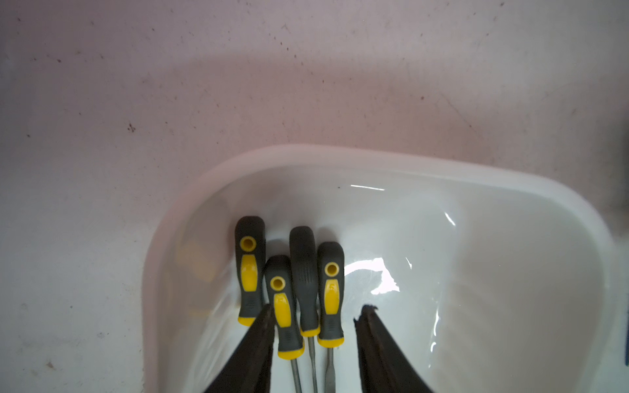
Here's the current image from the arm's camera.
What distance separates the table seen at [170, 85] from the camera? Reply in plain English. The distance from the camera to the table seen at [170, 85] is 11.8 centimeters.
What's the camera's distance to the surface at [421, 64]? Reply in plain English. The camera sees the surface at [421, 64] at a depth of 12.2 centimeters.
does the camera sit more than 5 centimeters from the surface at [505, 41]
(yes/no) yes
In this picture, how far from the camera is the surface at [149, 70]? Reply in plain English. The surface at [149, 70] appears at a camera distance of 11.6 centimeters.
